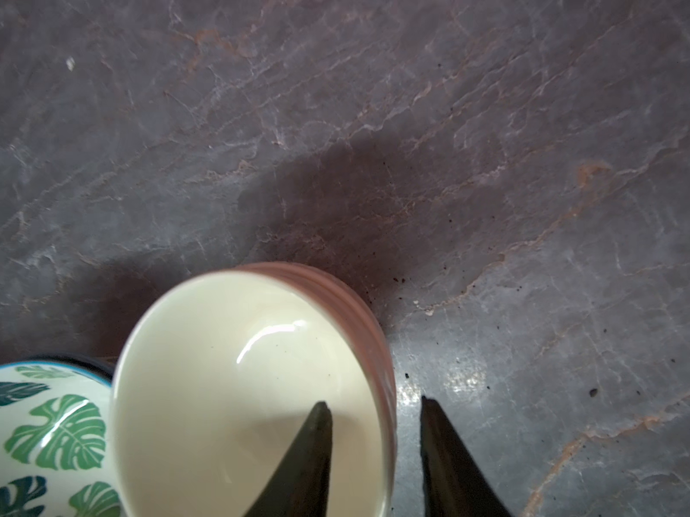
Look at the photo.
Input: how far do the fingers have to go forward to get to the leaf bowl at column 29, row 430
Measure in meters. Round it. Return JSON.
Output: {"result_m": 0.04}
